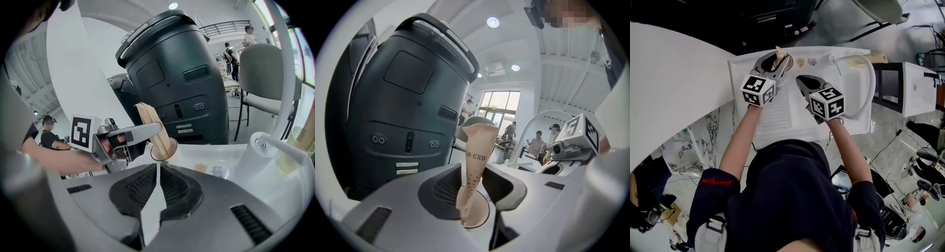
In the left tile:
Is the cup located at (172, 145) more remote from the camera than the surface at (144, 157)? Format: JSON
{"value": false}

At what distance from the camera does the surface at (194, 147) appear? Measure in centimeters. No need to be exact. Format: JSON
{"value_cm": 23}

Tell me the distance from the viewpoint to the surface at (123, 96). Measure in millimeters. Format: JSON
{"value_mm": 648}

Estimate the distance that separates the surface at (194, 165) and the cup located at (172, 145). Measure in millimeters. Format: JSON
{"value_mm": 101}

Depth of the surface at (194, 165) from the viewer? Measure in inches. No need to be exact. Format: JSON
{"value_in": 8}

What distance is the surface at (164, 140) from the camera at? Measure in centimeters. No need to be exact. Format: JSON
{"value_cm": 18}

